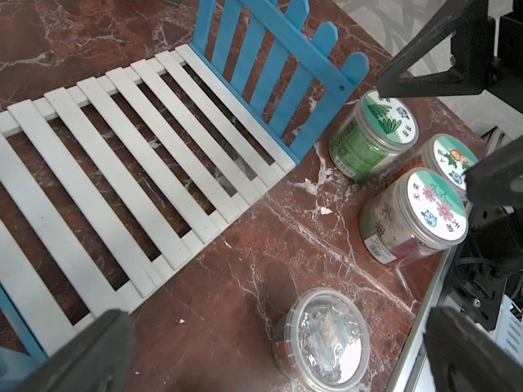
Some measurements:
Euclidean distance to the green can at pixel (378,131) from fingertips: 29.7 cm
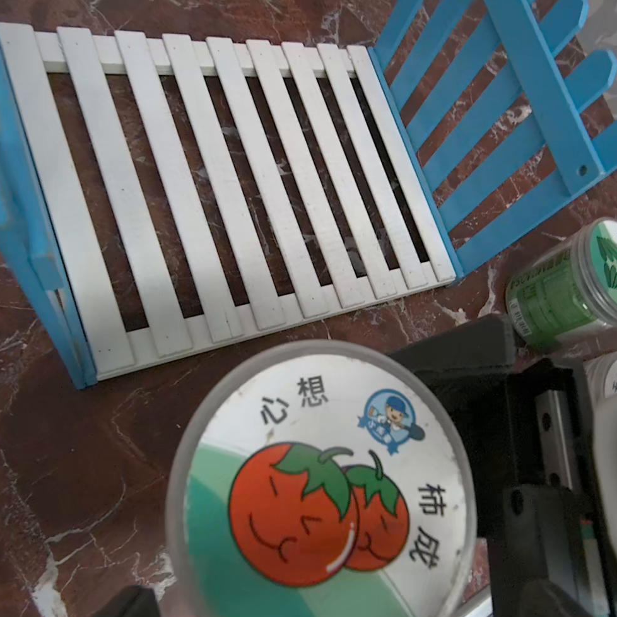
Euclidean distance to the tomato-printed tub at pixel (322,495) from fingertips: 2.5 cm
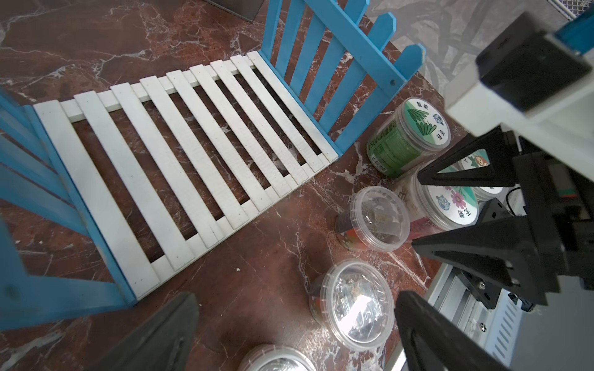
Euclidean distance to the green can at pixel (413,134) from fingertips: 26.6 cm
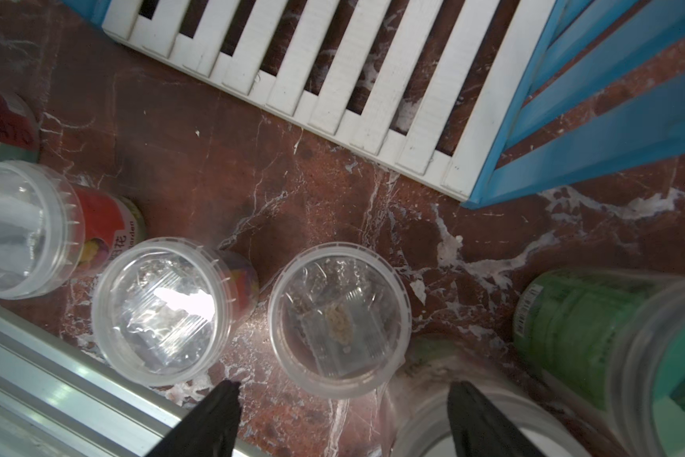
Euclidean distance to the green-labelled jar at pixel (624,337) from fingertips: 11.7 cm
